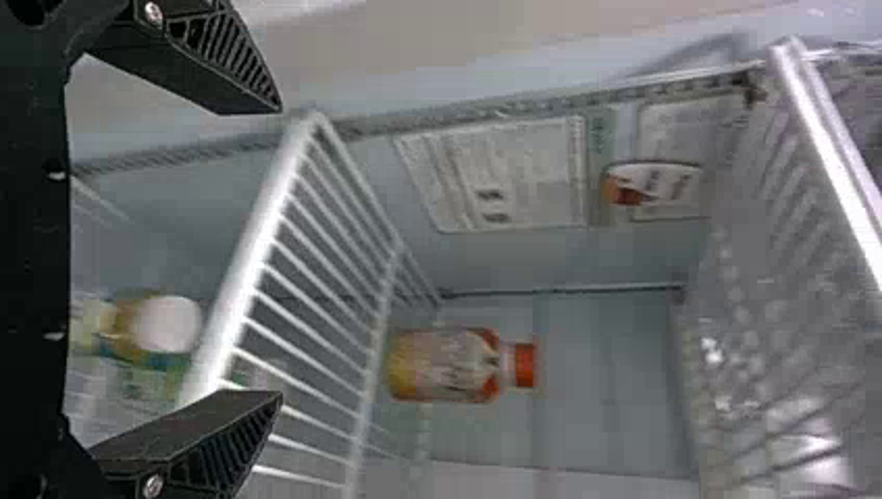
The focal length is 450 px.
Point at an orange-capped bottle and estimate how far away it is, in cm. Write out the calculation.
Position in the image: (452, 364)
Endpoints: (387, 365), (533, 365)
Span in pixels = 533 - 387 = 146 px
Physical span ≈ 12.2 cm
Distance = focal length · physical span / span in pixels = 450 · 12.2 / 146 = 37.6 cm
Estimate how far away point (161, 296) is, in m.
0.323
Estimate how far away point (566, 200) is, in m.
0.386
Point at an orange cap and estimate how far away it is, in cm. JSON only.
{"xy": [525, 348], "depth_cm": 37.8}
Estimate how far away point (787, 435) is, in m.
0.248
